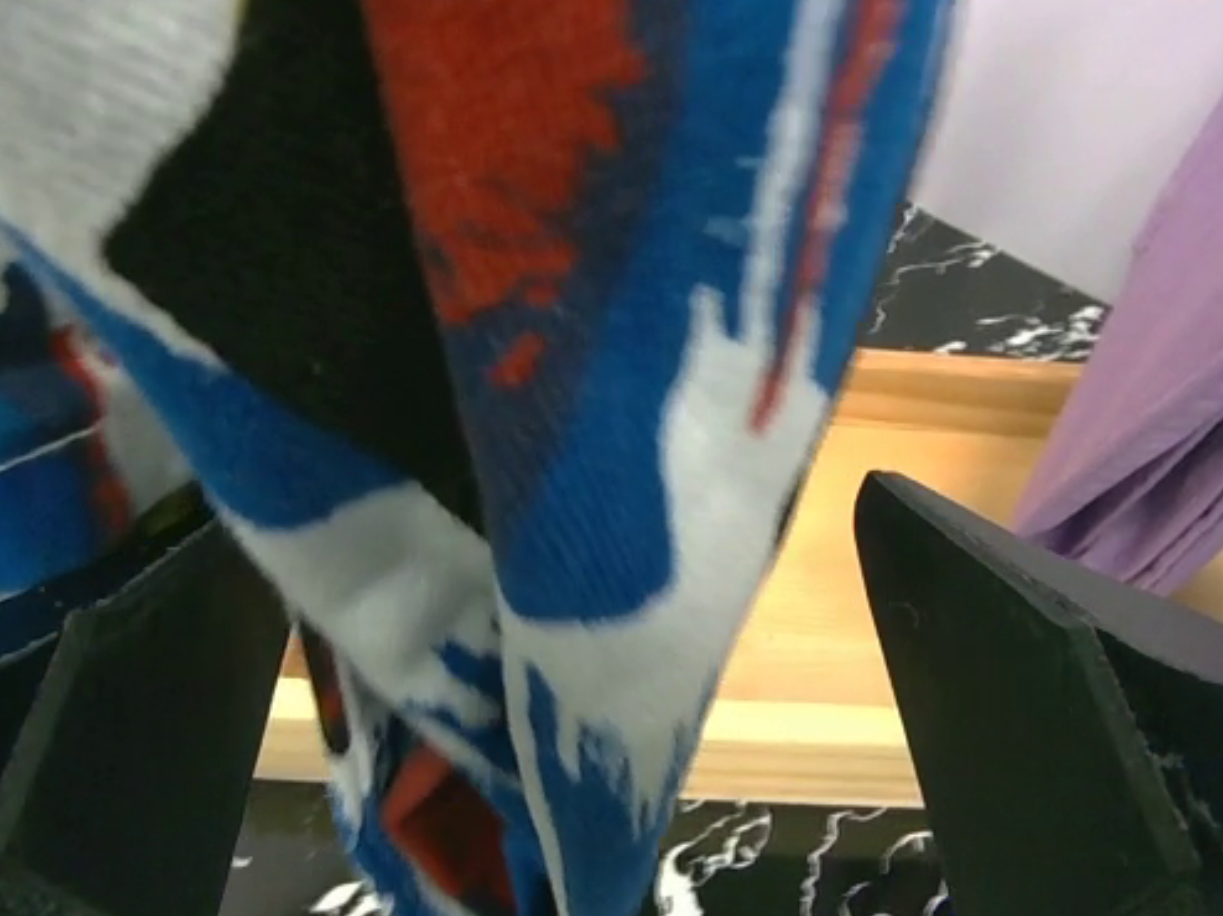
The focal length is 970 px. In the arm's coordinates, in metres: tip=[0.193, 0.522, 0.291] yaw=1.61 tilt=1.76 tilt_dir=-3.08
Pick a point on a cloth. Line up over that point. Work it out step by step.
Cloth: at (1219, 404)
Where the gripper would land: below the picture
Offset right in the picture ≈ 0.173 m
Offset up in the picture ≈ 0.090 m
Picture right, in the arm's axes = (cos(yaw), sin(yaw)) = (cos(1.61), sin(1.61)) = (-0.039, 0.999)
Picture up, in the arm's axes = (-sin(yaw), cos(yaw)) = (-0.999, -0.039)
Move = offset right × picture right + offset up × picture up = 0.173 × (-0.039, 0.999) + 0.090 × (-0.999, -0.039) = (-0.097, 0.169) m
New position = tip + move = (0.193, 0.522) + (-0.097, 0.169) = (0.096, 0.691) m
Distance to move = √((-0.097)² + 0.169²) = 0.195 m
Lined up before the move (within 0.02 m)? 0.195 ≥ 0.02, so no
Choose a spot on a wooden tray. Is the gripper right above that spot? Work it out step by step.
Wooden tray: at (803, 726)
Where the gripper would land: below the picture
Offset right in the picture ≈ 0.098 m
Offset up in the picture ≈ 0.097 m
Picture right, in the arm's axes = (cos(yaw), sin(yaw)) = (cos(1.61), sin(1.61)) = (-0.039, 0.999)
Picture up, in the arm's axes = (-sin(yaw), cos(yaw)) = (-0.999, -0.039)
Move = offset right × picture right + offset up × picture up = 0.098 × (-0.039, 0.999) + 0.097 × (-0.999, -0.039) = (-0.101, 0.094) m
New position = tip + move = (0.193, 0.522) + (-0.101, 0.094) = (0.092, 0.616) m
Distance to move = √((-0.101)² + 0.094²) = 0.138 m
Lined up (within 0.02 m)? 0.138 ≥ 0.02, so no
